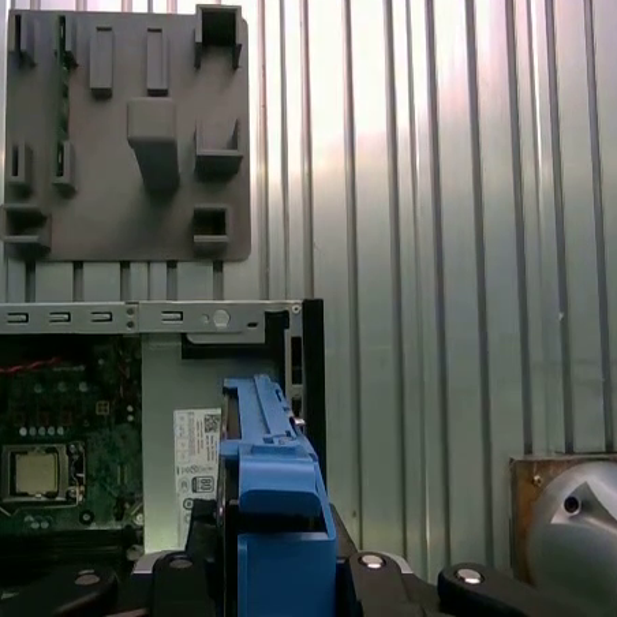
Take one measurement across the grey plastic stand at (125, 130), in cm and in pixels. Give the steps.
True span ≈ 21.2 cm
Opposite edges: (125, 14), (125, 260)
Span in pixels = 260 - 14 = 246 px
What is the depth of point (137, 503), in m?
0.433
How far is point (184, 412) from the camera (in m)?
0.304
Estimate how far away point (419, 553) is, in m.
0.469
